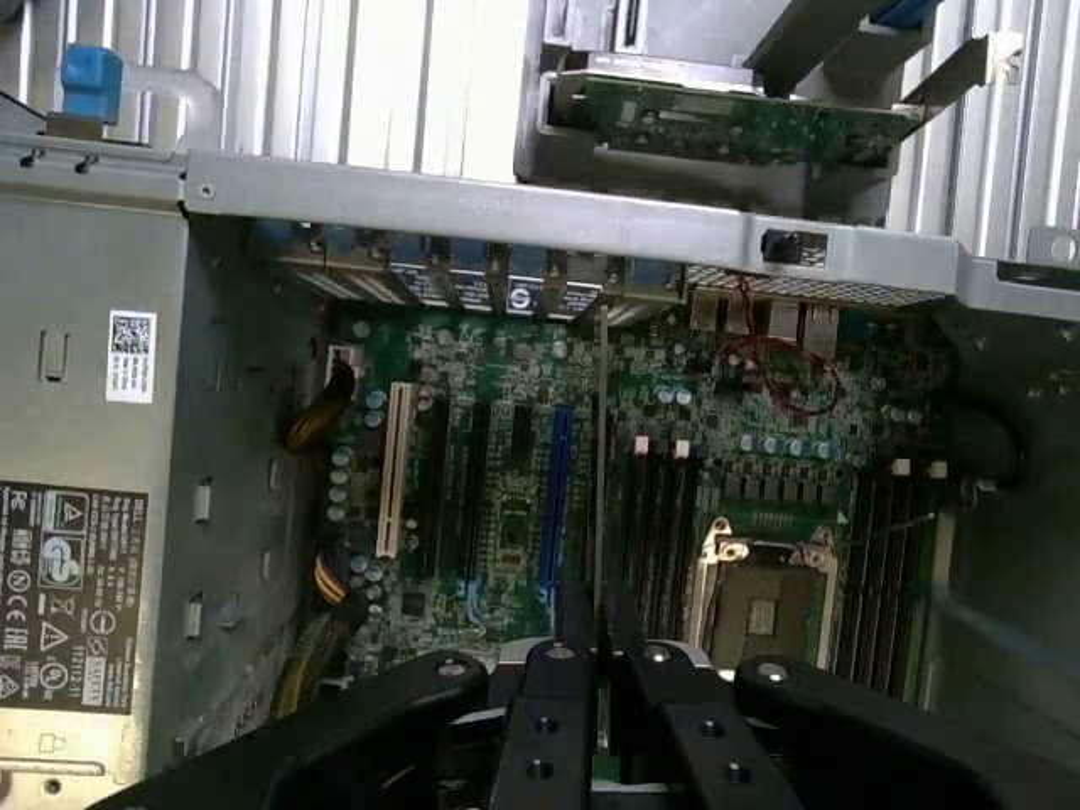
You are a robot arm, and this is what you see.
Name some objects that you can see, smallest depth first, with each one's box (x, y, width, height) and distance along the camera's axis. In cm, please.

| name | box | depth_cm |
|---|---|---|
| blue plastic latch | [61, 44, 62, 81] | 18.8 |
| green motherboard | [321, 305, 631, 370] | 34.3 |

